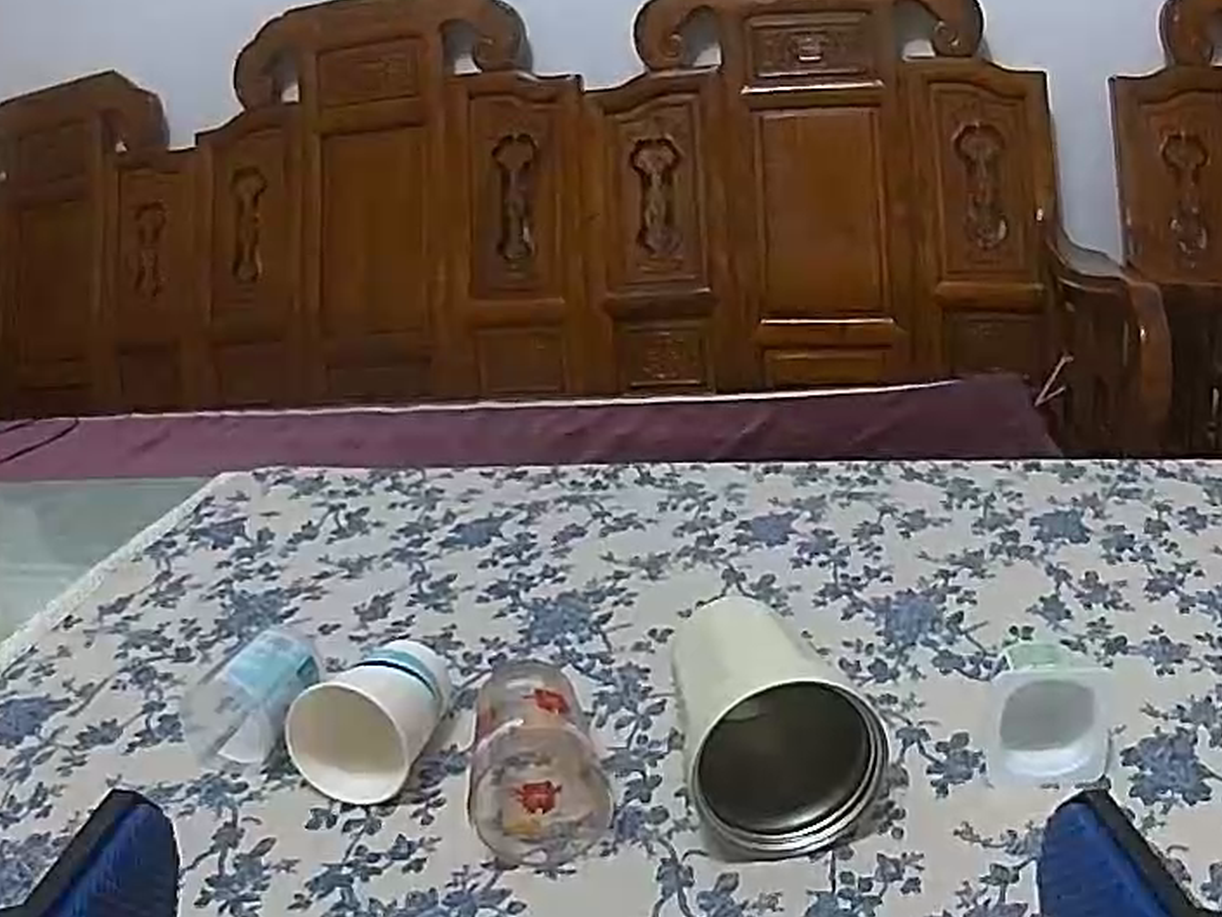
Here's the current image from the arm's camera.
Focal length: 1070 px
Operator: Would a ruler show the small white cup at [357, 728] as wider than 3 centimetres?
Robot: Yes.
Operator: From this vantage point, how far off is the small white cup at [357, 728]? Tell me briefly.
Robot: 52.6 centimetres or so.
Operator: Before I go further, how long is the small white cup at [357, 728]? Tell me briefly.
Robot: My estimate is 9.5 centimetres.
